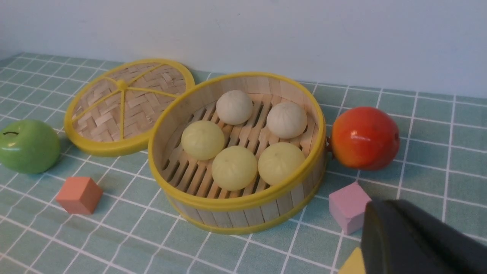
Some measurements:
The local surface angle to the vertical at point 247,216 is 2 degrees.
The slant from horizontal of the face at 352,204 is 2 degrees.
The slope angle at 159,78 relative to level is 4 degrees.
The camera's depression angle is 47 degrees.
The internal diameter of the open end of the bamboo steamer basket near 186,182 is 21 cm.
